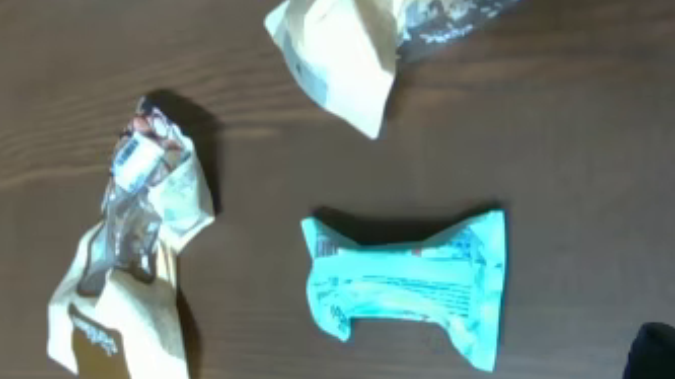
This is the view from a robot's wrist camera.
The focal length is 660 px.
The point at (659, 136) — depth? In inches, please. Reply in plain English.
The range from the camera to the point at (659, 136) is 15.4 in.
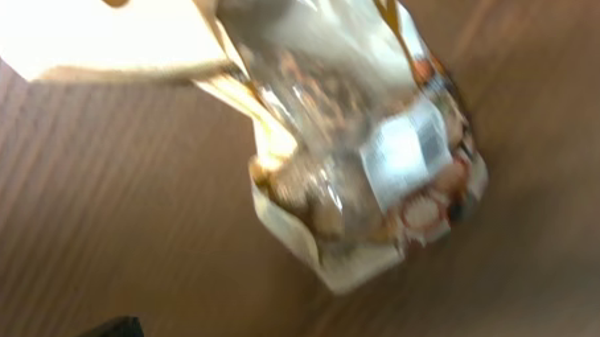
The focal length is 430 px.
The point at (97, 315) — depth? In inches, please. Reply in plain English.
The range from the camera to the point at (97, 315) is 9.1 in.
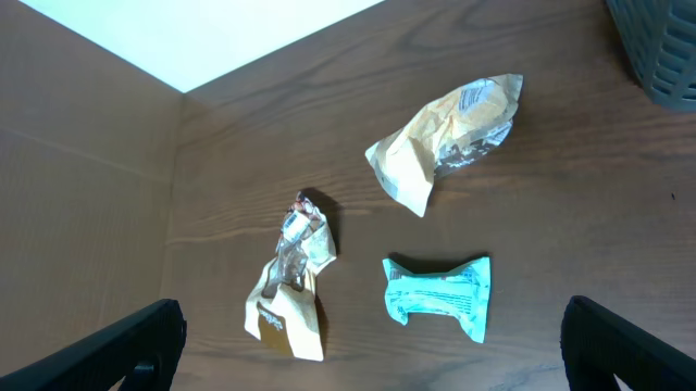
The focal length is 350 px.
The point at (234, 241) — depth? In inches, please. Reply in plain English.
The range from the camera to the point at (234, 241) is 23.6 in.
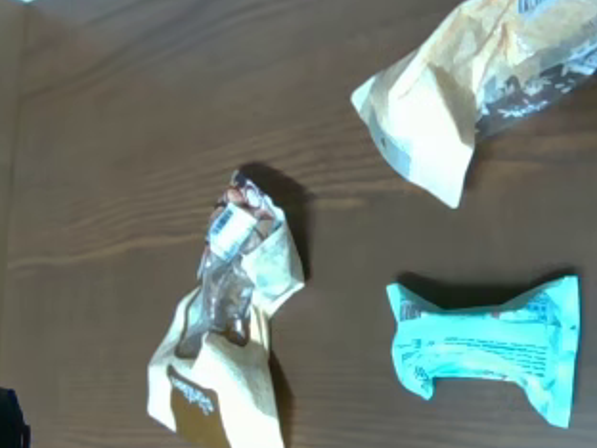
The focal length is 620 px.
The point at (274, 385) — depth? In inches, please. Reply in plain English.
The range from the camera to the point at (274, 385) is 19.3 in.
